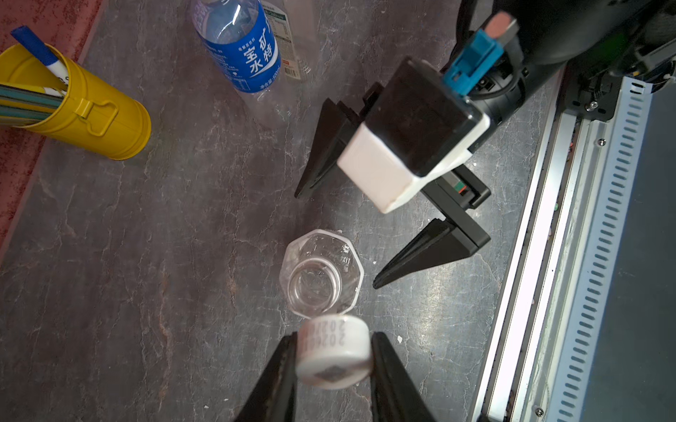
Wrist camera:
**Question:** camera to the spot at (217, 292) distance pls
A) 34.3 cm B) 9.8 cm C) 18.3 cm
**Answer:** A

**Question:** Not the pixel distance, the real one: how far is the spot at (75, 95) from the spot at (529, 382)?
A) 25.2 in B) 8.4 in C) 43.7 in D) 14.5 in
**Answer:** A

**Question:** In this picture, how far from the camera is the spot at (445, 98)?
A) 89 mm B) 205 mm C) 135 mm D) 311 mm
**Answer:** A

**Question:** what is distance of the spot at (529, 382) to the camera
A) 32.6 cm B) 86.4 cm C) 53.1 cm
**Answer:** A

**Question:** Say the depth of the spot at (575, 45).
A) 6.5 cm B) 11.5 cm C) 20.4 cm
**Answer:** B

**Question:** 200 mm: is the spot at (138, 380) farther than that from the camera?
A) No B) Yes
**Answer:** B

